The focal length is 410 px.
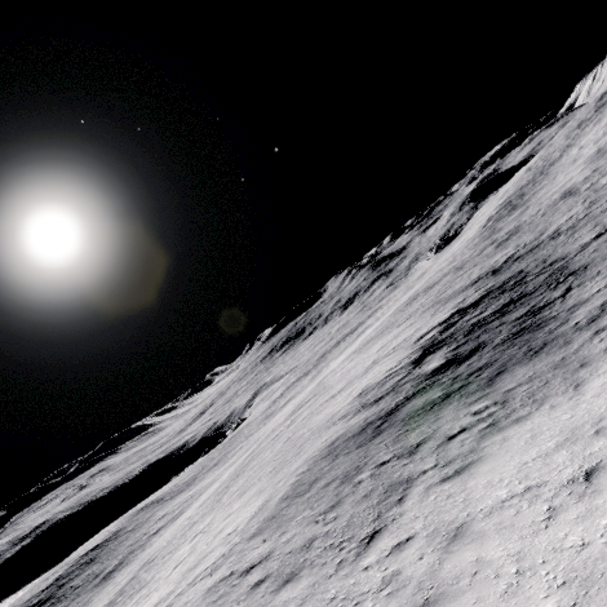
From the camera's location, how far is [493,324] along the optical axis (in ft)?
65.5

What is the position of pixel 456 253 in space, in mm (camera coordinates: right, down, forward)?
(24799, -7653, 70190)

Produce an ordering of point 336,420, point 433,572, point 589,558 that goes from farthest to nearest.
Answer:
point 336,420, point 433,572, point 589,558

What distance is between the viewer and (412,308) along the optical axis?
145ft

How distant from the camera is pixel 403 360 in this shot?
23000 mm

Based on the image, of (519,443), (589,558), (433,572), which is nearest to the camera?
(589,558)

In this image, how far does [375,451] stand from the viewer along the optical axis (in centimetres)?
1312

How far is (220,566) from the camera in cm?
1193

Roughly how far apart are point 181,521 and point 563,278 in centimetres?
3461

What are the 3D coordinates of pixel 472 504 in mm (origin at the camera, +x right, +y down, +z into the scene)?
(3005, 3620, 7247)

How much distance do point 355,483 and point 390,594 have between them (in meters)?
5.54

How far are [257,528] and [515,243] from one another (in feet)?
121

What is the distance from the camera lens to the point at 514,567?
16.9 feet

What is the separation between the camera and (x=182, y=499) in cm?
5268

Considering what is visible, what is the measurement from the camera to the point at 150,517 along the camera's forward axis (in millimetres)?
54223

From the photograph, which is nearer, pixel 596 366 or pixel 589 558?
pixel 589 558

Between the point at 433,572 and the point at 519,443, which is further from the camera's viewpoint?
the point at 519,443

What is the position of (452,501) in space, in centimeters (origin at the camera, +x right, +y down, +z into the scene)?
(284, 382, 774)

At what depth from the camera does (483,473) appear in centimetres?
817

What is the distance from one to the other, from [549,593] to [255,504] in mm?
13834

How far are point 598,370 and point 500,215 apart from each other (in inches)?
2795

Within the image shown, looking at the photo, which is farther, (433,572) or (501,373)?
(501,373)

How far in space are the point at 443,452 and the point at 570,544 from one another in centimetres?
543
